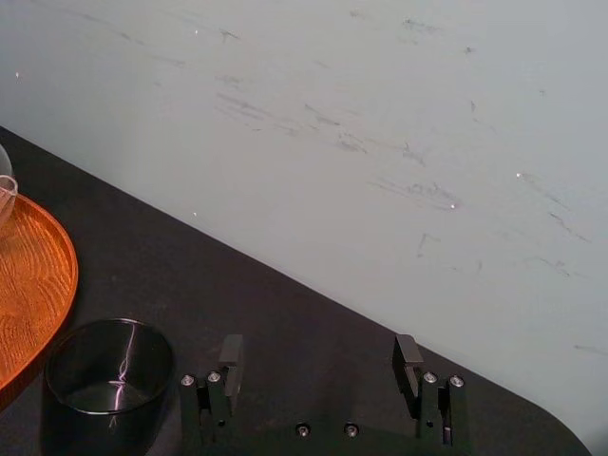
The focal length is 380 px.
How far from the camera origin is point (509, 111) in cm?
33.3

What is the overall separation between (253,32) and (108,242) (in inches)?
10.03

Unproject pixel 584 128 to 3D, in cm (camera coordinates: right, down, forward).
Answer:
(24.2, -9.1, 32.1)

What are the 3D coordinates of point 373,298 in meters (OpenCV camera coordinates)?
(0.077, 0.074, 0.427)

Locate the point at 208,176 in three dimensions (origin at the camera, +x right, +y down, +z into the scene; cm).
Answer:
(-11.4, -6.7, 43.4)

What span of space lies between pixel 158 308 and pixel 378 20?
32.4 centimetres

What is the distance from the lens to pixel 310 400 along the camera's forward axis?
29.6cm

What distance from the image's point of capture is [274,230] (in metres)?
0.433

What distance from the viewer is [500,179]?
35.4 centimetres

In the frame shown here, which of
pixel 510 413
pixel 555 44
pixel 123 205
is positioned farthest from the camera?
pixel 123 205

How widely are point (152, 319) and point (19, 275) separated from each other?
109 mm

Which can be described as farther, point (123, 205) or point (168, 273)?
point (123, 205)

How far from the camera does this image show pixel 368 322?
16.19 inches

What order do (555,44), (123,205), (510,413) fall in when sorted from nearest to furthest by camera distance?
(555,44), (510,413), (123,205)

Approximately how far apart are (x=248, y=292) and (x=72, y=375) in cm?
18.0

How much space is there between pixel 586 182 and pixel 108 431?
40.9 cm

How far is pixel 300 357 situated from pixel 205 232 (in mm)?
208

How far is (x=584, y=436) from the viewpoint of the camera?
408 mm

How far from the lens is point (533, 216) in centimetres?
35.5

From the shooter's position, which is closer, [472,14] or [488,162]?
[472,14]

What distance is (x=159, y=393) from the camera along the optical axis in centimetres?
19.8

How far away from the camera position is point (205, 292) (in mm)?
362
